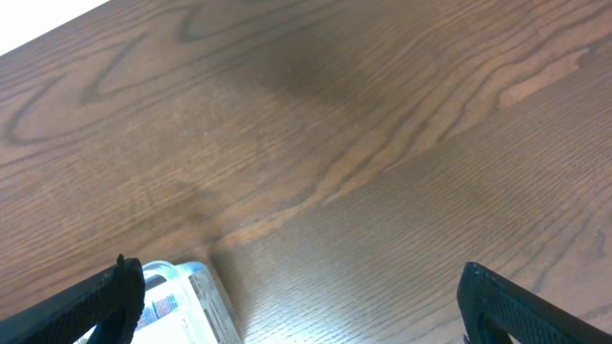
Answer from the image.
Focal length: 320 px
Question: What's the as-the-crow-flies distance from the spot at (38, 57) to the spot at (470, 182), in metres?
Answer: Close to 0.527 metres.

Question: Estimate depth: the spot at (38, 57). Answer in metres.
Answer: Roughly 0.380 metres.

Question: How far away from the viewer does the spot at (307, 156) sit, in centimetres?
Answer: I'd say 35.3 centimetres.

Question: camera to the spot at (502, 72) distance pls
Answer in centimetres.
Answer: It's 36.0 centimetres away.

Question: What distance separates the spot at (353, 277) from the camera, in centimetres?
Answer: Roughly 33.5 centimetres.

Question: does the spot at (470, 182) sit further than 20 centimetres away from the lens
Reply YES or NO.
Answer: YES.

